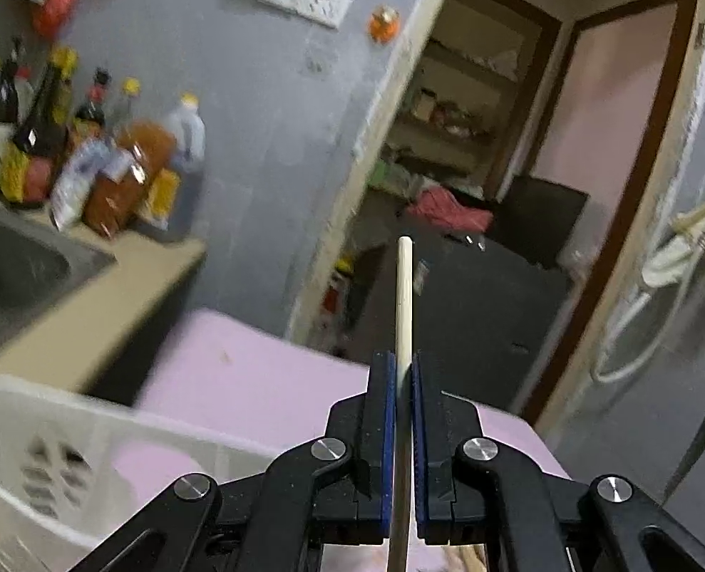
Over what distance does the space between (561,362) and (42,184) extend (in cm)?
124.9

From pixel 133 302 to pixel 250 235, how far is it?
35.5 cm

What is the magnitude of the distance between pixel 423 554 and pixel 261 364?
0.880ft

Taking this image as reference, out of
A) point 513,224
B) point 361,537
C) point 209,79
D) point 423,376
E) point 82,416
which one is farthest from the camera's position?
point 513,224

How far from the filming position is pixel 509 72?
1.946 metres

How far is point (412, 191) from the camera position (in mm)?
2056

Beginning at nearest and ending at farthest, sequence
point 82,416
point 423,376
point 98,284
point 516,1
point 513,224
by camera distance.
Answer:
point 423,376 < point 82,416 < point 98,284 < point 513,224 < point 516,1

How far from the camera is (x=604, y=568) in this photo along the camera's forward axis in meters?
0.054

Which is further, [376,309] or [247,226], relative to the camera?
[376,309]

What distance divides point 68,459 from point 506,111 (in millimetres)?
2290

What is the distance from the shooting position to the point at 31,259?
1.721 feet

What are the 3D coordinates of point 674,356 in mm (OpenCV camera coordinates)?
(766, 189, 838)

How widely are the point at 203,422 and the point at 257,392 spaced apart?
8.2 cm

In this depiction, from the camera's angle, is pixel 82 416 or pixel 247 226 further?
pixel 247 226

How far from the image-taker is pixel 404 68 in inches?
29.78

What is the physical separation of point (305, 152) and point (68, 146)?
0.459 m

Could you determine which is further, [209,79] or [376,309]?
[376,309]

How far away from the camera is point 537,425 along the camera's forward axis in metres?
1.101

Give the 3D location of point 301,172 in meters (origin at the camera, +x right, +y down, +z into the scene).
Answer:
(-0.097, -0.211, 0.796)

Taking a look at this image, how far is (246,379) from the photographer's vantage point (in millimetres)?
443

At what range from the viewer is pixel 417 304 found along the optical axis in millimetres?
1319

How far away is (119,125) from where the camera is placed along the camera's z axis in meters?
0.715

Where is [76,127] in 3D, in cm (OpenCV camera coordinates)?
(-51.4, -27.3, 64.8)
